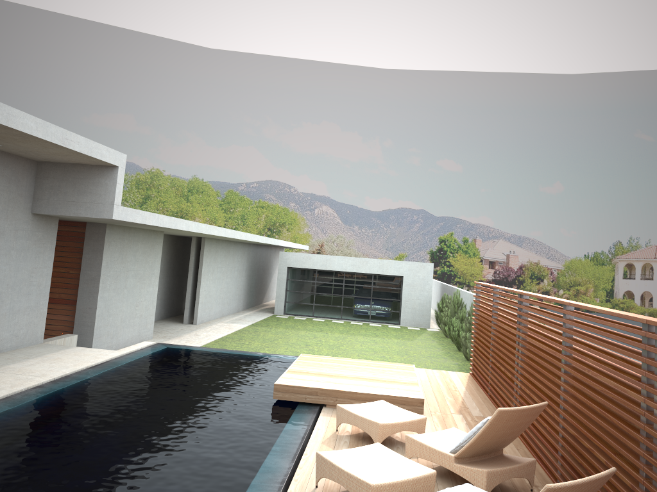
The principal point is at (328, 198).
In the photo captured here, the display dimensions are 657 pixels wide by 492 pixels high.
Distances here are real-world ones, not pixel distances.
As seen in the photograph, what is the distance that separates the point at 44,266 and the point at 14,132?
3869 mm

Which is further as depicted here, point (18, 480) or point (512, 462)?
point (512, 462)

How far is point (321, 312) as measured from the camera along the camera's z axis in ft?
81.9

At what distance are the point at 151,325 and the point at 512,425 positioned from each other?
485 inches

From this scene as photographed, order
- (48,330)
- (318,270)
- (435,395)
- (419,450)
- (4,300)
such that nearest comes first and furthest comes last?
(419,450), (435,395), (4,300), (48,330), (318,270)

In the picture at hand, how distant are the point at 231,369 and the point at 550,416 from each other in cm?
542

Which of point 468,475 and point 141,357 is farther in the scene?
point 141,357

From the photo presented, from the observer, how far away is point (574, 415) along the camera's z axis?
499 centimetres

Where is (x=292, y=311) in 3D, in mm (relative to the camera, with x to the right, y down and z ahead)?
(-1574, 4984, 25070)

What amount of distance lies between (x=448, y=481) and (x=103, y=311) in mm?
9669

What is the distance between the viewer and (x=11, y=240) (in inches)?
372

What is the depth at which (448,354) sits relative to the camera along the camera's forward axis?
17118 mm

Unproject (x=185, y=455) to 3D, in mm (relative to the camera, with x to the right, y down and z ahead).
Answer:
(-1373, 2461, 5429)

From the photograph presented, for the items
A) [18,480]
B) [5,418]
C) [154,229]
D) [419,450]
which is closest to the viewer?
[18,480]

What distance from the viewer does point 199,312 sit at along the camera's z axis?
19.4 metres

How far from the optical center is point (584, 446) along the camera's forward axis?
4862mm

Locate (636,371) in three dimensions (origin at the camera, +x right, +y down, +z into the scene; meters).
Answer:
(2.09, 1.17, 3.85)

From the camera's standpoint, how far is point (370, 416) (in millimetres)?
6239

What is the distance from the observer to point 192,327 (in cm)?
1864

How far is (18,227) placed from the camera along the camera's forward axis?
9.60 m

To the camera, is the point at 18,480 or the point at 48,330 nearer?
the point at 18,480

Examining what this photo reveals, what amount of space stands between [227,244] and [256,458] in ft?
56.3

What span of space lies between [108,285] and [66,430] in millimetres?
7371
